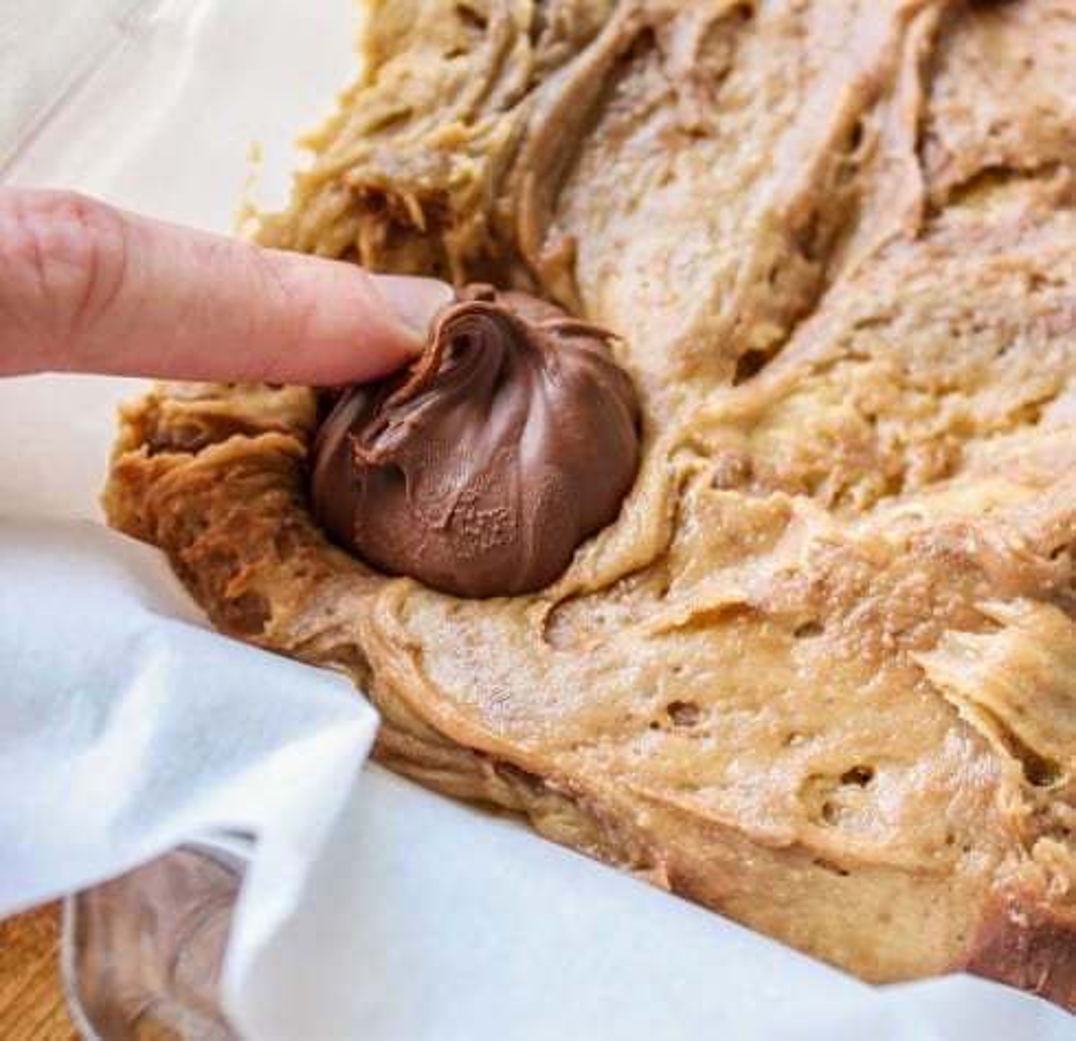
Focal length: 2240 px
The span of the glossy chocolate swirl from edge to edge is 33 mm.
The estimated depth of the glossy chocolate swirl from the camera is 224 mm.
